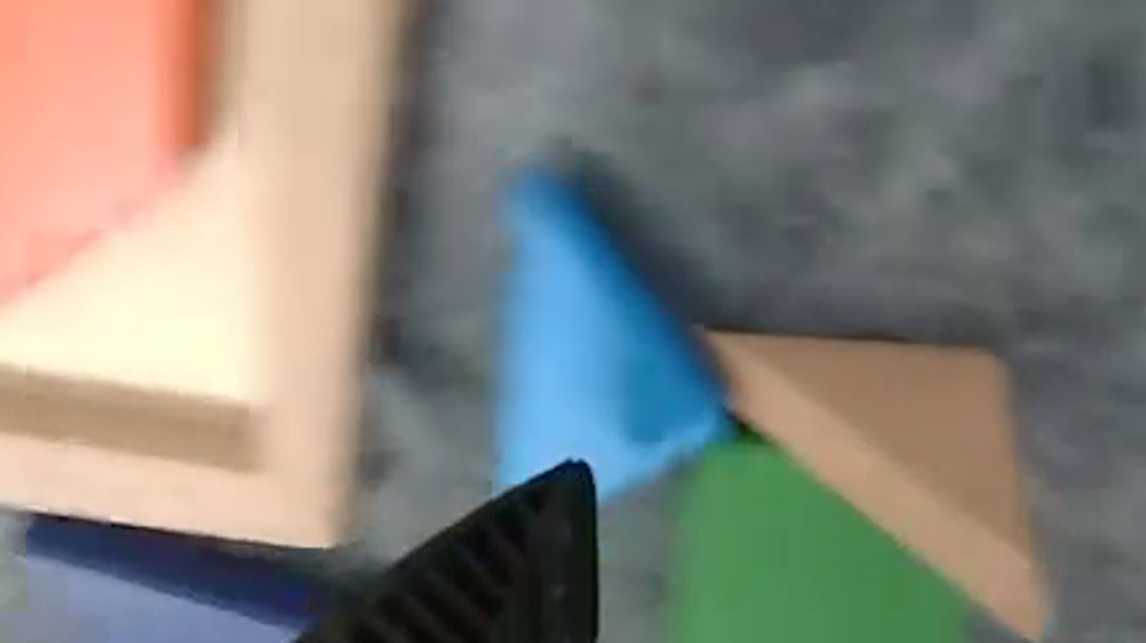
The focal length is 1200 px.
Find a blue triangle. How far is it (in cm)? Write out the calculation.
Pixel: (583, 358)
Edges: (614, 228), (614, 496)
Apparent size = 496 - 228 = 268 px
Actual size ~ 3.2 cm
Distance from the camera = focal length * actual size / apparent size = 1200 * 3.2 / 268 = 14.3 cm
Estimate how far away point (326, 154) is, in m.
0.130
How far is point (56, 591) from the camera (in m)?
0.155
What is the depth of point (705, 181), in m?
0.135
